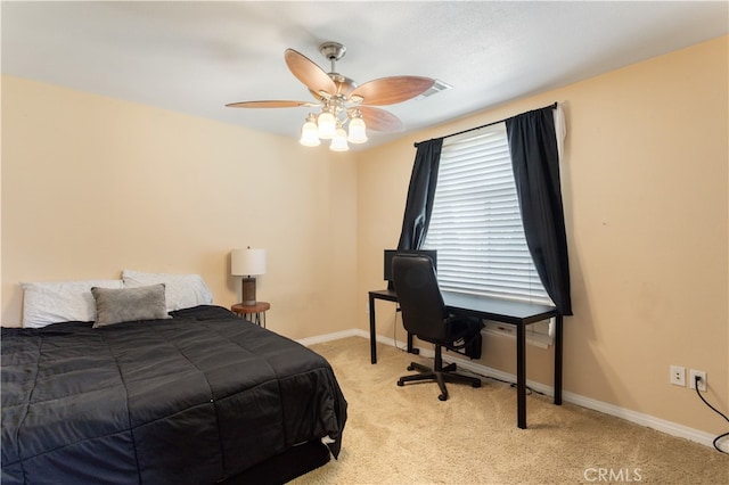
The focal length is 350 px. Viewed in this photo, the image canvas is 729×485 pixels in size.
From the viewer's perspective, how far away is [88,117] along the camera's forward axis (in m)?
2.85

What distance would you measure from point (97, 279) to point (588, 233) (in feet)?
12.6

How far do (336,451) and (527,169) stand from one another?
241 centimetres

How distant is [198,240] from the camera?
3.42 meters

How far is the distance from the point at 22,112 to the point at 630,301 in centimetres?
453

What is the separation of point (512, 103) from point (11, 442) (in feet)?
11.6

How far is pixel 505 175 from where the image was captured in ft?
10.0

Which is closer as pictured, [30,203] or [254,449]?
[254,449]

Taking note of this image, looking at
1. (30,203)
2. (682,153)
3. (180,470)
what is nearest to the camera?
(180,470)

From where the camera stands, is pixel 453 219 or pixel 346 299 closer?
pixel 453 219

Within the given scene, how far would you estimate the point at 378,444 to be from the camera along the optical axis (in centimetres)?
212

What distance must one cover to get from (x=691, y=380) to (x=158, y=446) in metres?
2.89

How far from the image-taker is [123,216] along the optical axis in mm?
3018

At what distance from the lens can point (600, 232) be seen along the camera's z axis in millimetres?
2514

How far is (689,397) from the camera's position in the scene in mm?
2145

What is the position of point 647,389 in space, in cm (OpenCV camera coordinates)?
(185, 96, 230)

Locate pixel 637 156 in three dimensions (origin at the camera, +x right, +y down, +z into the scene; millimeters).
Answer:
(1814, -572, 2346)

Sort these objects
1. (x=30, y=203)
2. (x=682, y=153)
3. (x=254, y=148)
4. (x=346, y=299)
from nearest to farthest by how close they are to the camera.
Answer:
(x=682, y=153), (x=30, y=203), (x=254, y=148), (x=346, y=299)

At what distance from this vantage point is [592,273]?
2555 mm

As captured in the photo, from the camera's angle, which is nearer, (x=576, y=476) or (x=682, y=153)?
(x=576, y=476)

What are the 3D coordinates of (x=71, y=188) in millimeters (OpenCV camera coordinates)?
(-2315, -427, 2785)

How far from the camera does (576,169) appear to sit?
2.63m

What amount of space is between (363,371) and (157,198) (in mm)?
2457
